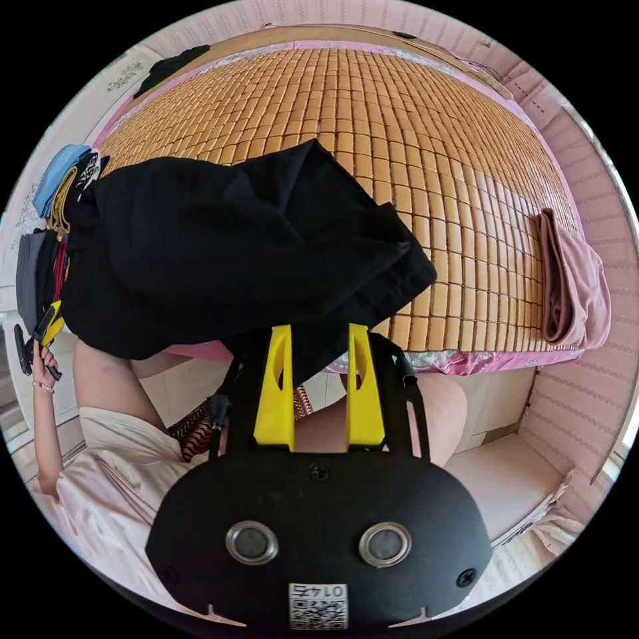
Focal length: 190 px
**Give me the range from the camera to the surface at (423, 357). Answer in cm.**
It's roughly 19.8 centimetres from the lens.

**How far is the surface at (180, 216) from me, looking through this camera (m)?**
Roughly 0.166 metres from the viewpoint.

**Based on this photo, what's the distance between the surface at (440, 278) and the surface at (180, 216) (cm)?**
That's roughly 31.5 centimetres.

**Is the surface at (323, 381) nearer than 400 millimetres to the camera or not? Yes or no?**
no

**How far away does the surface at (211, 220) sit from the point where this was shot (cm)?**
Somewhere near 16.4 centimetres.

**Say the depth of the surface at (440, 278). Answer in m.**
About 0.180 metres from the camera.

